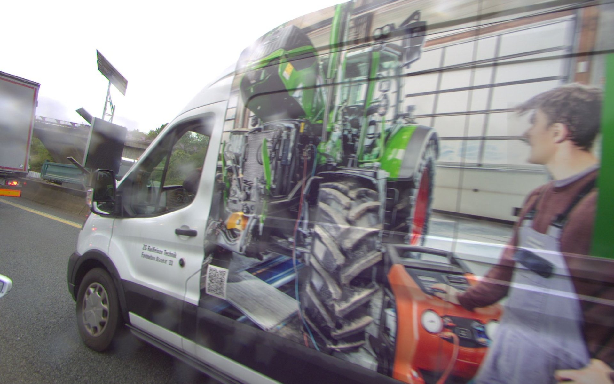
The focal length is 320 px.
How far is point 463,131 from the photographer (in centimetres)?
119

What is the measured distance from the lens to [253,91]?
208 cm

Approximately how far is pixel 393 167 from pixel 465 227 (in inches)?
14.0

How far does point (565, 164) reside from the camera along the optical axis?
3.56ft

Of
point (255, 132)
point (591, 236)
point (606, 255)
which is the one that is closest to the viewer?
point (606, 255)

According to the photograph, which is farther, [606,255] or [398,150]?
[398,150]

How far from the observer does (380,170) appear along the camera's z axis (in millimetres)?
1340

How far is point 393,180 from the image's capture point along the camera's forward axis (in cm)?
131

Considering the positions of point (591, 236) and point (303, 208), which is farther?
point (303, 208)

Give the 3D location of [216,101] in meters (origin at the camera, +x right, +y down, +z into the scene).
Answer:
(-0.65, -0.67, 2.24)

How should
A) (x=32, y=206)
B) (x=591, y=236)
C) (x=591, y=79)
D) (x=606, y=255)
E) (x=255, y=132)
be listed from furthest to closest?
(x=32, y=206) → (x=255, y=132) → (x=591, y=79) → (x=591, y=236) → (x=606, y=255)

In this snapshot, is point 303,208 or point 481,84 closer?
point 481,84

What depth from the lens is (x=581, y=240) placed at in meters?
1.14

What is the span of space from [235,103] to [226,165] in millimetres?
411

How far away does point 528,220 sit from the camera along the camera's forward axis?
123 centimetres

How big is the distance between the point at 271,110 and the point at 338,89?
0.50 m

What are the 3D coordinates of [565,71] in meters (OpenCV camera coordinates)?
(0.90, -0.44, 1.10)

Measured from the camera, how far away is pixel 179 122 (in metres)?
2.42

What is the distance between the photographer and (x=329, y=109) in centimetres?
159

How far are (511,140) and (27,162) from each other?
15306 millimetres

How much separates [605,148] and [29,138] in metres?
13.1

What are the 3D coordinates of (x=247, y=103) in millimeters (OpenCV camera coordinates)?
(-398, -608, 2063)

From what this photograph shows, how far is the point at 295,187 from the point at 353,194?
0.42 metres
